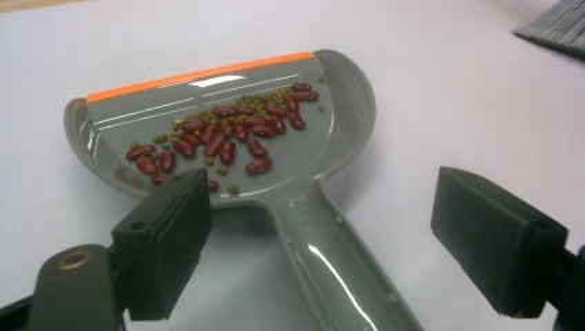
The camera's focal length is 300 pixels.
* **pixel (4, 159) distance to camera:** 7 inches
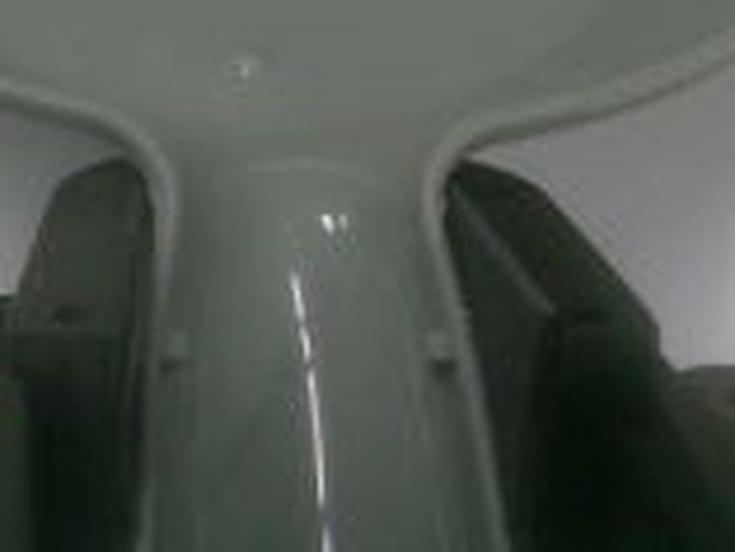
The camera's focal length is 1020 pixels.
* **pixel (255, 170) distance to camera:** 4 inches
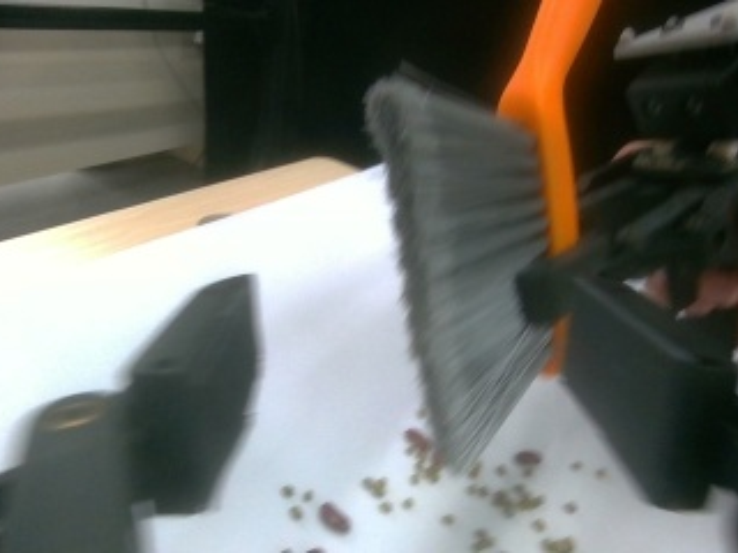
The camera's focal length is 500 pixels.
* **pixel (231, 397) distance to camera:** 3 inches
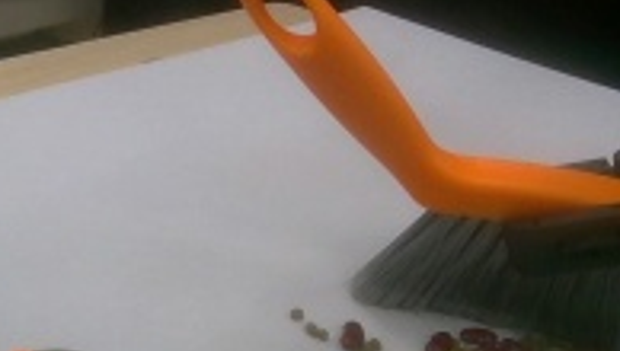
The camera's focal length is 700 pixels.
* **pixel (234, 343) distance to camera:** 10 inches
